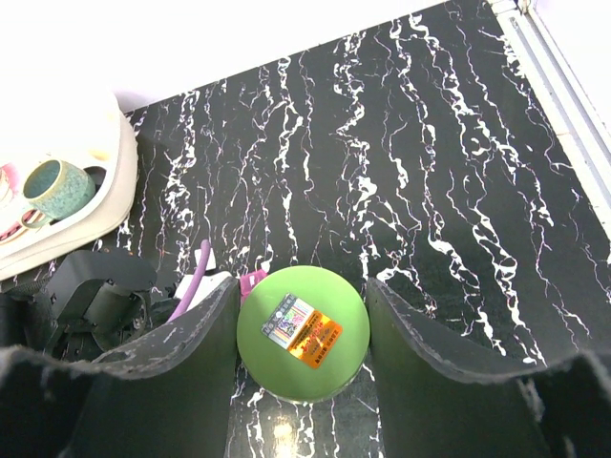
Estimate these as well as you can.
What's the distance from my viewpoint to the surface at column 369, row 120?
Somewhere near 60.2 cm.
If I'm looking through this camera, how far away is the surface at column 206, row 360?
It's roughly 9.4 cm from the lens.
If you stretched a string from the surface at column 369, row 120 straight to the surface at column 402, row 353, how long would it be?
It's about 55.6 cm.
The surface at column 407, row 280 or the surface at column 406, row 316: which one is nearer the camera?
Closer: the surface at column 406, row 316
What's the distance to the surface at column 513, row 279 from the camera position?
The depth is 43.1 cm.
